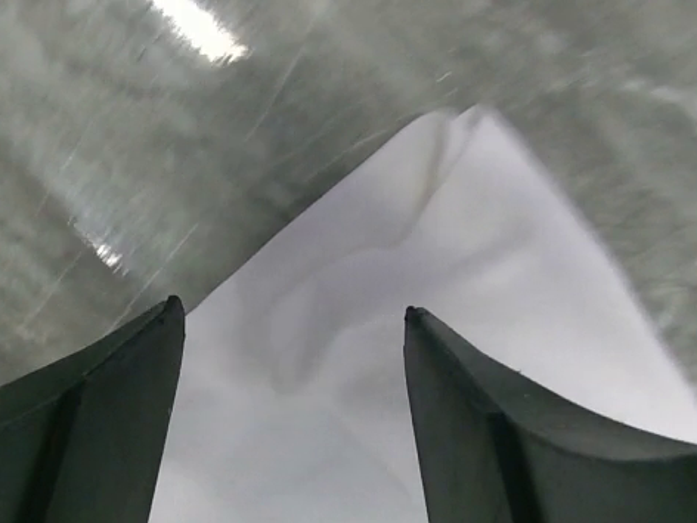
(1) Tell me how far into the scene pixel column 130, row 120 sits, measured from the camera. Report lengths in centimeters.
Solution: It's about 17.5 centimeters away.
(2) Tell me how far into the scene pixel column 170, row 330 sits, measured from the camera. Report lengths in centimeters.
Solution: It's about 13.4 centimeters away.
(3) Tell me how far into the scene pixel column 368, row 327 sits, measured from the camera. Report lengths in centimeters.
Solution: It's about 20.8 centimeters away.
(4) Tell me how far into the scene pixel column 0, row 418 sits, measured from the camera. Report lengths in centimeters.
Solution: It's about 7.3 centimeters away.
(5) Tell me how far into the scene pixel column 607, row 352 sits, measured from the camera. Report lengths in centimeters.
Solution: It's about 22.9 centimeters away.
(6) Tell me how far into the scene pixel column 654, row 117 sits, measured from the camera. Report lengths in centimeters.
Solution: It's about 20.8 centimeters away.
